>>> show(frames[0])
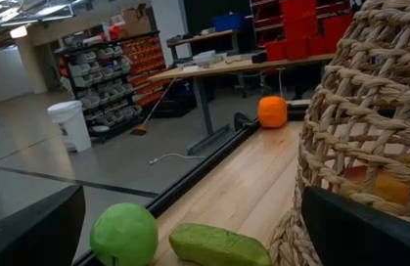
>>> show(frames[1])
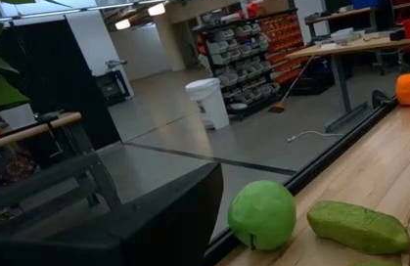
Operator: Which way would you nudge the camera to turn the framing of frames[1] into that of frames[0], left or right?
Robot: Right.
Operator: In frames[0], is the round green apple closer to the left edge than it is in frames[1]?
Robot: Yes.
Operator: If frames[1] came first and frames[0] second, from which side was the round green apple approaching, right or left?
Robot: Right.
